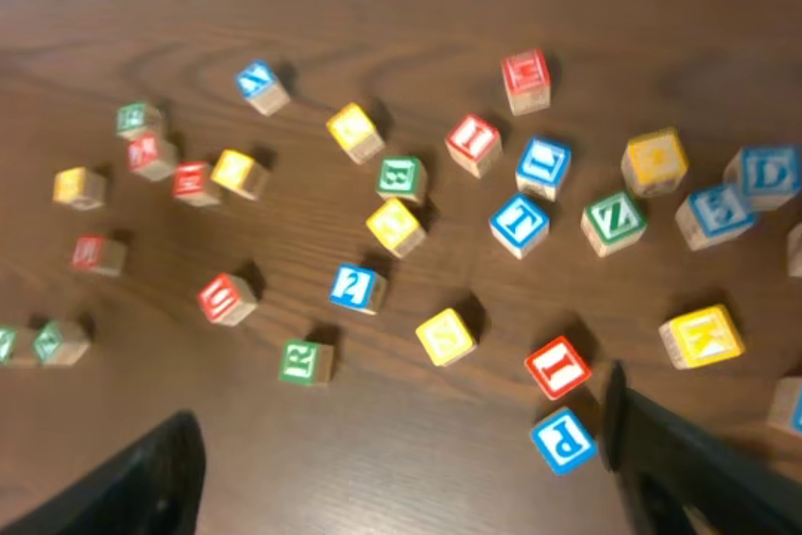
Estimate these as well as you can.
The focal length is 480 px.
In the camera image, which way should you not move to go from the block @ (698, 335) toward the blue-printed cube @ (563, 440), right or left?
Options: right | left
right
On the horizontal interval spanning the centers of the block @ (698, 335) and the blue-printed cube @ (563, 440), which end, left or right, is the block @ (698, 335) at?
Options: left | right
right
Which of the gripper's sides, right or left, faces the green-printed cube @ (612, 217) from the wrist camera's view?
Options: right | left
right
